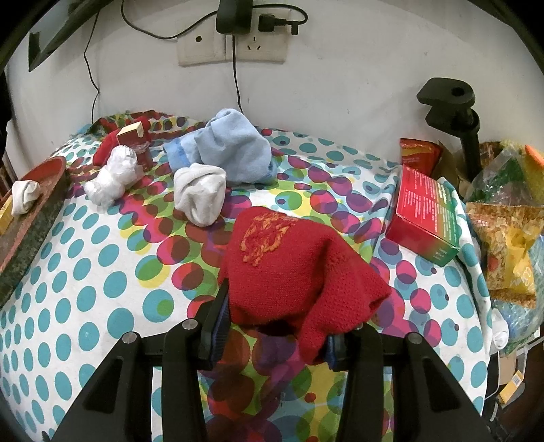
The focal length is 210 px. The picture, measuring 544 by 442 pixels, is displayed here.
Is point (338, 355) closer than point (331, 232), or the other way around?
point (338, 355)

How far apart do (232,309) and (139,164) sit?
216 mm

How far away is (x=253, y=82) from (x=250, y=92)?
0.058 feet

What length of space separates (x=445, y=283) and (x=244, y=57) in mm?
356

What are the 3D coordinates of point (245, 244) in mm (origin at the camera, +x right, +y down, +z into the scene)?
(-13, 7, 100)

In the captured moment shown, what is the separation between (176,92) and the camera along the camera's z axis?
0.272 meters

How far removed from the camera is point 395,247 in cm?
16.4

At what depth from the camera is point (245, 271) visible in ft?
0.304

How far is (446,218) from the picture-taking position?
14.9 cm

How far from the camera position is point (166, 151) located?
203 mm

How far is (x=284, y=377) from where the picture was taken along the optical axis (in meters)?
0.098

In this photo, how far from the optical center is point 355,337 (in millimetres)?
67

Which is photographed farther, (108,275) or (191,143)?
(191,143)

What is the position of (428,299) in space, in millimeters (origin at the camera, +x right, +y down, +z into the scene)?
(128, 56, 129)

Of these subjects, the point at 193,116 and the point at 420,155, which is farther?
the point at 193,116

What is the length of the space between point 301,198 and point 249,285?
124mm

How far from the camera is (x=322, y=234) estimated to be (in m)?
0.085

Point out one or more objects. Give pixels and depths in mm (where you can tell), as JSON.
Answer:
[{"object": "white sock ball", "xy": [112, 179], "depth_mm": 166}, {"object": "counter", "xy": [85, 272]}, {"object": "small box", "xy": [131, 135], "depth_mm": 181}]
